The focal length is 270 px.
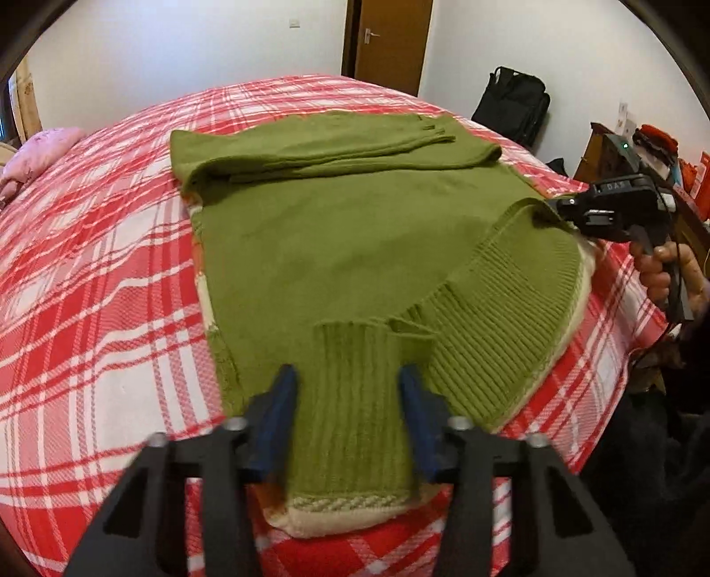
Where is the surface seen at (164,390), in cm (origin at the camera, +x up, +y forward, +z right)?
(-4.2, 10.2, -8.7)

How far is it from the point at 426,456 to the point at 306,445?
4.9cm

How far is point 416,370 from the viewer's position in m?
0.11

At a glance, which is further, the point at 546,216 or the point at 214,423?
the point at 546,216

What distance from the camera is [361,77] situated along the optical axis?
1737 mm

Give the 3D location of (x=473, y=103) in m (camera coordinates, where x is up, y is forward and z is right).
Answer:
(1.759, 1.724, 1.114)

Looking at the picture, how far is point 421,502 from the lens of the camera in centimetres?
8.6

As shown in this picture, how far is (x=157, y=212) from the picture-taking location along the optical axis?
189mm

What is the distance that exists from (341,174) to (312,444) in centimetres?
22.4

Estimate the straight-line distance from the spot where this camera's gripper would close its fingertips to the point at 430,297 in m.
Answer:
0.06

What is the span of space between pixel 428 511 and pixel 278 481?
0.07m

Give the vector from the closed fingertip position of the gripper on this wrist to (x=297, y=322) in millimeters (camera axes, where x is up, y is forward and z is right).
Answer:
(25, 1, -24)

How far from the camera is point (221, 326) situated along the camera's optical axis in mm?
123

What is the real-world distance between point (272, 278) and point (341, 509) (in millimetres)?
118

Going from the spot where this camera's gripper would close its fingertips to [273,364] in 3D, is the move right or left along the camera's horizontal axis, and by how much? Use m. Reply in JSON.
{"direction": "left", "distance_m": 0.033}

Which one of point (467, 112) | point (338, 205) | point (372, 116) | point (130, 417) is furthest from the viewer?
point (467, 112)

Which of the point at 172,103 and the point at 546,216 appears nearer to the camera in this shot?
the point at 546,216

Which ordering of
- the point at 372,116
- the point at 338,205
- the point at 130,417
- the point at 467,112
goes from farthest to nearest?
the point at 467,112, the point at 372,116, the point at 338,205, the point at 130,417

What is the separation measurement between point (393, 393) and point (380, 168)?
0.22 metres

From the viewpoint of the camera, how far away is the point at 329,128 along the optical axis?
0.994 ft

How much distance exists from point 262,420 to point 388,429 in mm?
51

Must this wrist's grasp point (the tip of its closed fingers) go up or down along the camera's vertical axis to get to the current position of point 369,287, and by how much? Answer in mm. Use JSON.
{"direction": "up", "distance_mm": 43}

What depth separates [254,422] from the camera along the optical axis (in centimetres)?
7.6

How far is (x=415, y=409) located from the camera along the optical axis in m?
0.09

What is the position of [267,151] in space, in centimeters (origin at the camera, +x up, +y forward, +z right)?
(15.0, 23.2, -8.0)

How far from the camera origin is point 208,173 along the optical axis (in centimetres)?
18.6
